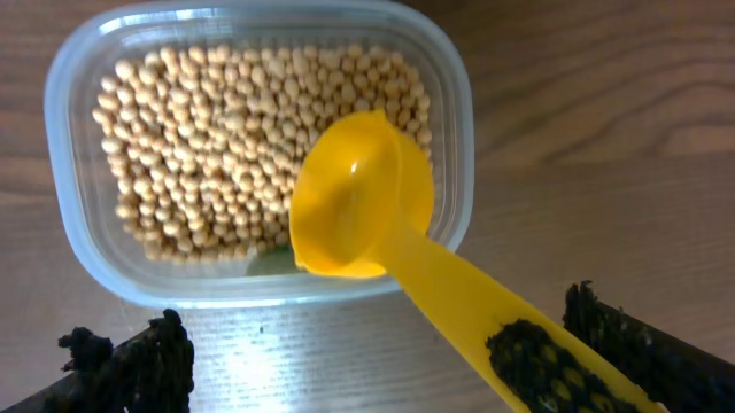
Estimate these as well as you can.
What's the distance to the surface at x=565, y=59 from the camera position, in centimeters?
22.2 cm, roughly.
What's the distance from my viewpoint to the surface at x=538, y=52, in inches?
Roughly 8.7 in.
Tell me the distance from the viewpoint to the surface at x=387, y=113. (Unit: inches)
It's roughly 6.6 in from the lens.
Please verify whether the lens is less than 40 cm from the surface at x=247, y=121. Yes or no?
yes
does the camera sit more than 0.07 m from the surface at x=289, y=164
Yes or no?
yes
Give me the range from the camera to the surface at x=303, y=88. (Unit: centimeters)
Depth: 16.8 cm.
